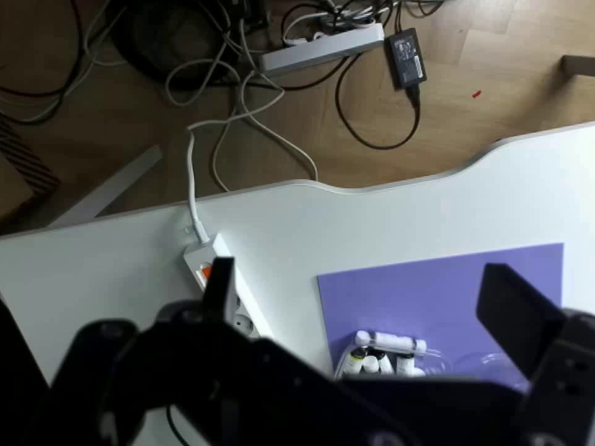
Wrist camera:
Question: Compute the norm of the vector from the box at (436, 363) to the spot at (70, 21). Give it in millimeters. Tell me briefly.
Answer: Looks like 1242 mm.

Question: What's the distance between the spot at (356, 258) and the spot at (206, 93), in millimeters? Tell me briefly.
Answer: Around 817 mm.

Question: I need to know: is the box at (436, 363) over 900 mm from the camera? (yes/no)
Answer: no

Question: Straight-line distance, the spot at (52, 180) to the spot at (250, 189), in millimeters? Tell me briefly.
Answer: About 980 mm.

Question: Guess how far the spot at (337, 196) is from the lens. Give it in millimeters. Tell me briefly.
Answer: Roughly 598 mm from the viewpoint.

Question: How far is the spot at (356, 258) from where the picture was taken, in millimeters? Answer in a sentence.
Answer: The spot at (356, 258) sits about 630 mm away.

